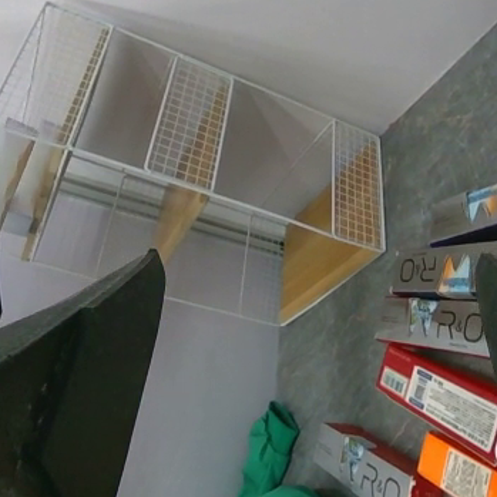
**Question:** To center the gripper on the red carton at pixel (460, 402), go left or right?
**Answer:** right

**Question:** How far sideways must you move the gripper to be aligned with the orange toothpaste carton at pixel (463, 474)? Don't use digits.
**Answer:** right by twelve centimetres

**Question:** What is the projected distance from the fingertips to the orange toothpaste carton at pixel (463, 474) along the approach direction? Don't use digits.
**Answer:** four centimetres

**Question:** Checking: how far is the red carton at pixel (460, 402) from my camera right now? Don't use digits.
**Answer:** forty-eight centimetres

